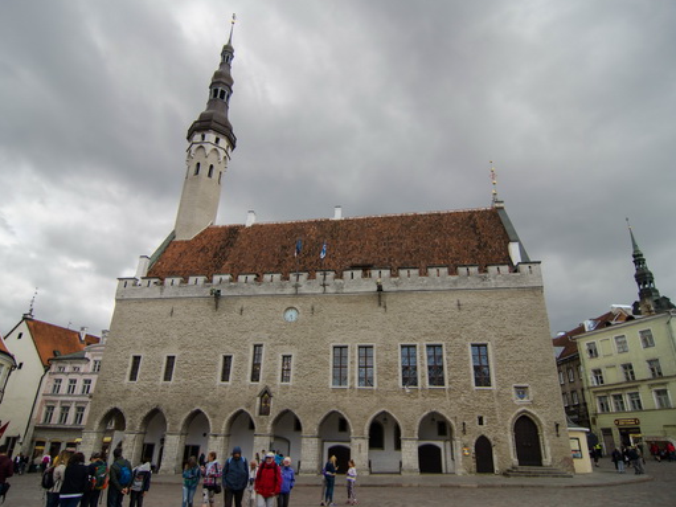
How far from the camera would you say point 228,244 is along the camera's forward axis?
2697 cm

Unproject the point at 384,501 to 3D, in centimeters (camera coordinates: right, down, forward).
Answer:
(129, 694, 1211)

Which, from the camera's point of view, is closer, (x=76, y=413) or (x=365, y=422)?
(x=365, y=422)

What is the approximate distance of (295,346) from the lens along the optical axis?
21429 millimetres

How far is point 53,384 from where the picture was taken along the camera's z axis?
3260 cm

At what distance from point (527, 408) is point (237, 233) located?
1899cm

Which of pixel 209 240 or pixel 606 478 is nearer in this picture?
pixel 606 478

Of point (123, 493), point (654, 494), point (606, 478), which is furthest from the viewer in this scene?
point (606, 478)

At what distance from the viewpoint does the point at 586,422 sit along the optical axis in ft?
117

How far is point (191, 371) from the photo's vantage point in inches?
862

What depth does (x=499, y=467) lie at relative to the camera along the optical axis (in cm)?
1800

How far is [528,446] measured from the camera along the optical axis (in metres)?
18.3

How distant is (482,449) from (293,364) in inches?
363

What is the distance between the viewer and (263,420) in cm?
2021

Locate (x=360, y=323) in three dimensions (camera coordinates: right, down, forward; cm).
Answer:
(110, 346, 2129)

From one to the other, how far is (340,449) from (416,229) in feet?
40.7

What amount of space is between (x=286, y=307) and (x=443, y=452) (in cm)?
1001

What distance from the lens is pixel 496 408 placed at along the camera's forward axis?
18843 mm

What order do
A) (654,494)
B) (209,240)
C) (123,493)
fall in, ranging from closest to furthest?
(123,493), (654,494), (209,240)

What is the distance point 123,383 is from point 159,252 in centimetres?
822

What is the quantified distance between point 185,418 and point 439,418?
12.2 meters

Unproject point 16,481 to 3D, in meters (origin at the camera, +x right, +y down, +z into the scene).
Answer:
(-13.83, 9.79, 18.40)

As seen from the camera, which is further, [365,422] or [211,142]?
[211,142]
